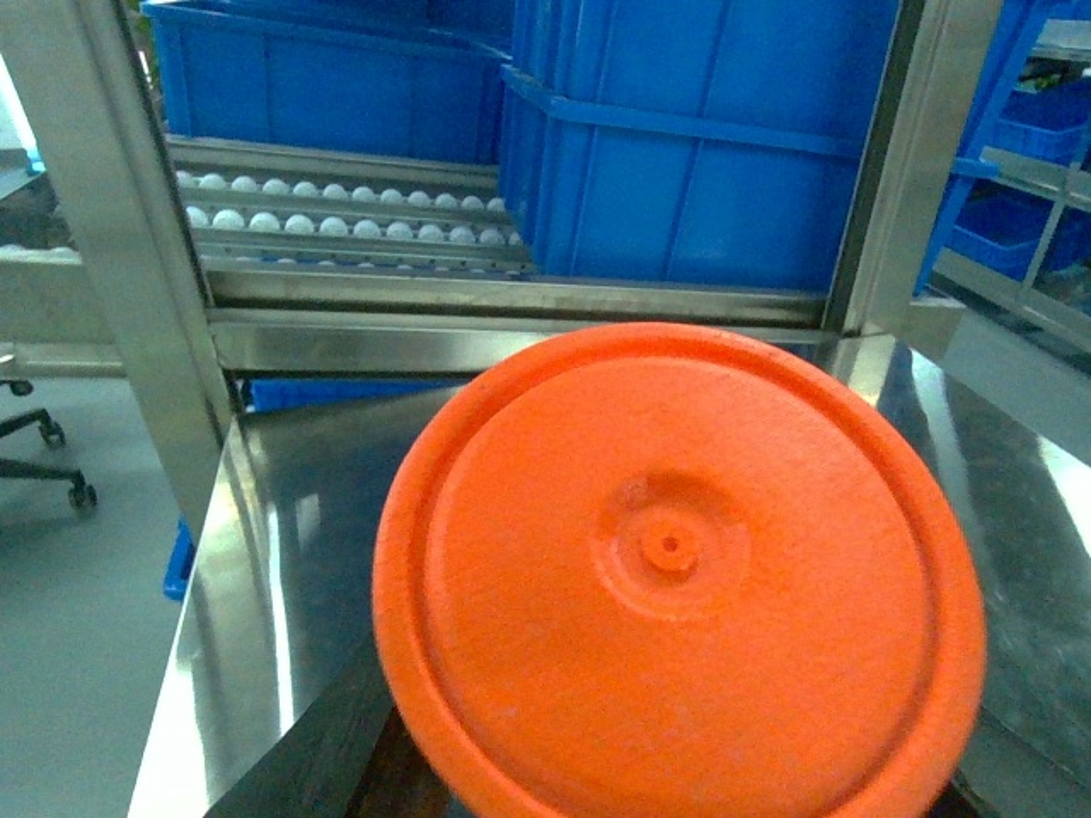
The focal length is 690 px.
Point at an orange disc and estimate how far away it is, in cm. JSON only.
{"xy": [675, 587], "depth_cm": 6.4}
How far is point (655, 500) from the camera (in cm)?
6.4
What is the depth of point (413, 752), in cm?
6.9
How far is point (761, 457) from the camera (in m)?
0.07
